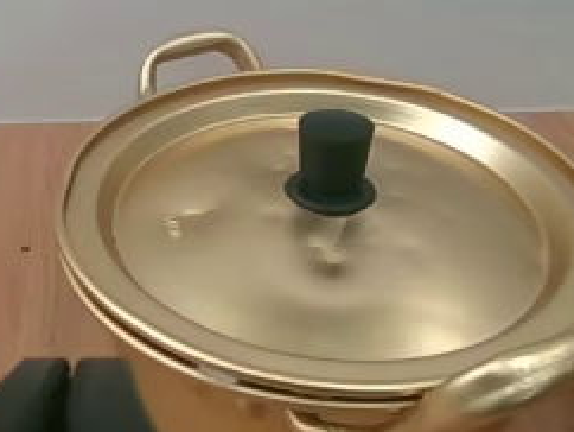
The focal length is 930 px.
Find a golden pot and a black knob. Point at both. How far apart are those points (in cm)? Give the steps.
Golden pot: pixel (337, 267), depth ≈ 25.9 cm
Black knob: pixel (328, 183), depth ≈ 27.7 cm
Offset across the image ≈ 2.3 cm
Depth offset = 27.7 - 25.9 = 1.8 cm
Distance = √(offset across the image² + depth offset²) = √(2.3² + 1.8²) = 2.9 cm
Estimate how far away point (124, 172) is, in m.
0.31
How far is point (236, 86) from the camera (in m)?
0.35
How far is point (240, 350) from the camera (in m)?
0.23
